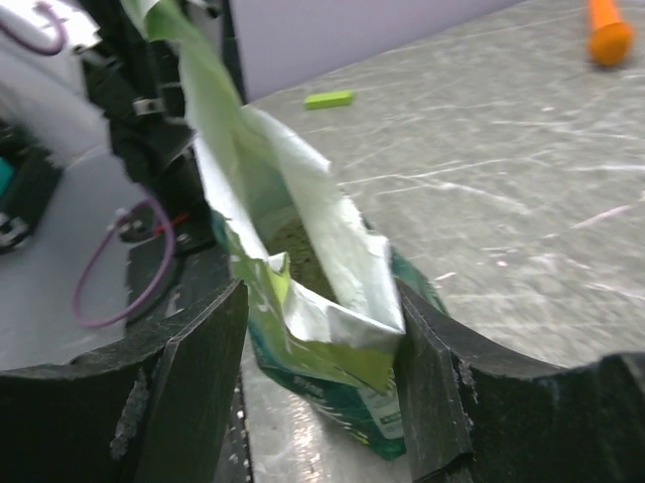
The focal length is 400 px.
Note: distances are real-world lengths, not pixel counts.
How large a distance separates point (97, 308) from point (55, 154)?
1.320 feet

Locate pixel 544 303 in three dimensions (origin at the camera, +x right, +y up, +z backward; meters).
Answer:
(0.177, -0.053, -0.325)

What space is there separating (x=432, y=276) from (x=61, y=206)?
586 mm

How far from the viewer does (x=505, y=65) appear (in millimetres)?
591

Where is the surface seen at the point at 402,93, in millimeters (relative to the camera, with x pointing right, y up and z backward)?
(112, 227, -613)

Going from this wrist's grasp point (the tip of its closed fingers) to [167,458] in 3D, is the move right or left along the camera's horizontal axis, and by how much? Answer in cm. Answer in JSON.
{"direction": "left", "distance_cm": 2.7}

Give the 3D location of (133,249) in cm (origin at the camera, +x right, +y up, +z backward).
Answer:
(-25.1, -1.2, -50.3)

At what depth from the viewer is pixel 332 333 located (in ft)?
0.359

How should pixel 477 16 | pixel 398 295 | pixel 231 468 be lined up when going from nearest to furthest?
pixel 398 295 → pixel 231 468 → pixel 477 16

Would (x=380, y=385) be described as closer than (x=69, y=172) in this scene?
Yes

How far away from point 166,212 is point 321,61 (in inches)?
17.05

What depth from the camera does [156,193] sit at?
1.596 ft

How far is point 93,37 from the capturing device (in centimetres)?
36.0

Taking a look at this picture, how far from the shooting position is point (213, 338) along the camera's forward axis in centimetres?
10.6

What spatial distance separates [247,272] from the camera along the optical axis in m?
0.138

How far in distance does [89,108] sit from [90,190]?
10.49 inches

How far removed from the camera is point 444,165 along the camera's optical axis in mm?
472

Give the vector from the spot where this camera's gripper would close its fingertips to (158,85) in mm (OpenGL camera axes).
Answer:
(-113, 125, -122)

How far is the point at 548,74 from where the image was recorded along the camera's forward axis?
54.8 cm

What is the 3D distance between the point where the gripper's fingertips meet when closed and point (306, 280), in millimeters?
14

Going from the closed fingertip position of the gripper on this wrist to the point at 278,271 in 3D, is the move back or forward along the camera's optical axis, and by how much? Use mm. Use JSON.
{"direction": "back", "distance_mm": 29}

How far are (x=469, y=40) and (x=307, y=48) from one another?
285 mm

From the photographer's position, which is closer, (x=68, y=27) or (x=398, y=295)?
(x=398, y=295)

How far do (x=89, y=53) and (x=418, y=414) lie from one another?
409mm

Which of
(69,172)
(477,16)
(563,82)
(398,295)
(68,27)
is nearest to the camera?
(398,295)

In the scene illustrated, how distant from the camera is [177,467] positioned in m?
0.084

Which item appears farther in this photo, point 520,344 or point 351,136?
point 351,136
